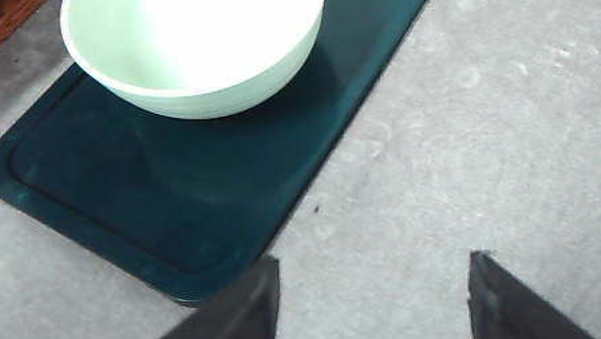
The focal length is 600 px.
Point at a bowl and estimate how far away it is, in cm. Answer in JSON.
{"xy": [192, 12], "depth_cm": 35.9}
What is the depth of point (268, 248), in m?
0.300
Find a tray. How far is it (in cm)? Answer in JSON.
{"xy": [177, 200], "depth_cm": 31.2}
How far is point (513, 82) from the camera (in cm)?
34.8
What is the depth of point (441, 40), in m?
0.365
